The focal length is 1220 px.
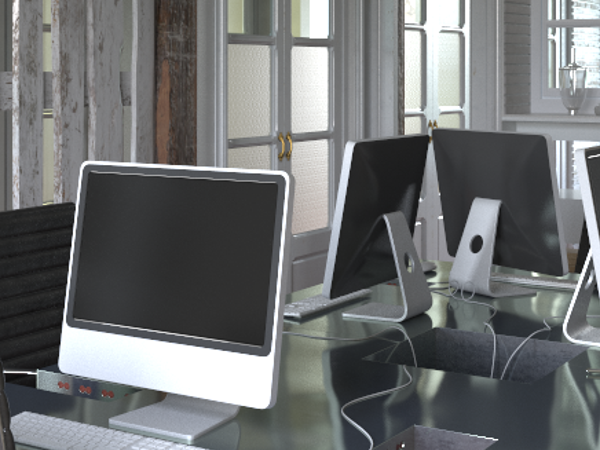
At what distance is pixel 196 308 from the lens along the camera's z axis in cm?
227

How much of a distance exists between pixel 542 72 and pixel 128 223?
363 centimetres

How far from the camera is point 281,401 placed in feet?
8.27

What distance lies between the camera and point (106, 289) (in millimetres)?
2371

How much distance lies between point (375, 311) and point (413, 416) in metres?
0.97

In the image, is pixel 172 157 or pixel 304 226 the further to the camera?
pixel 304 226

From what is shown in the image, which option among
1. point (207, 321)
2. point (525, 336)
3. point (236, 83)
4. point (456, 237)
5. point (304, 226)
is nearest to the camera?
point (207, 321)

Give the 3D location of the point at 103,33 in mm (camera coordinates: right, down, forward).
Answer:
(-657, -638, 4018)

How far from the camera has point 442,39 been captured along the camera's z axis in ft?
21.5

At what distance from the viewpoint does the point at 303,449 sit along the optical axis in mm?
2212

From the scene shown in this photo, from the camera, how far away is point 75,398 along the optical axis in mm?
2505

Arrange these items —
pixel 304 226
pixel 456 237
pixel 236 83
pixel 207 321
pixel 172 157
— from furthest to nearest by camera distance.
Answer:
1. pixel 304 226
2. pixel 236 83
3. pixel 172 157
4. pixel 456 237
5. pixel 207 321

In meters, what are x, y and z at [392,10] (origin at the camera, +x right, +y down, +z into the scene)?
(0.43, -0.98, 5.58)

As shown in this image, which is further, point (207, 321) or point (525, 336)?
point (525, 336)

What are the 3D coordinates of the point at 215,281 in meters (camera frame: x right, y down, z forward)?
(-0.16, 0.10, 2.25)

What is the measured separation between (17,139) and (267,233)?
172 centimetres

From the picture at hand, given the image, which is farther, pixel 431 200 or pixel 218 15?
pixel 431 200

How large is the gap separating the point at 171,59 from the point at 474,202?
4.00 ft

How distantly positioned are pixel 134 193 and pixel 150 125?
196cm

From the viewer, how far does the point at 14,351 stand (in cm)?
315

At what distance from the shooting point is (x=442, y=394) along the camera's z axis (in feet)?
8.53

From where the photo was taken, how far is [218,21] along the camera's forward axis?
4.52 m

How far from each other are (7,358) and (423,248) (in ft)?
11.9
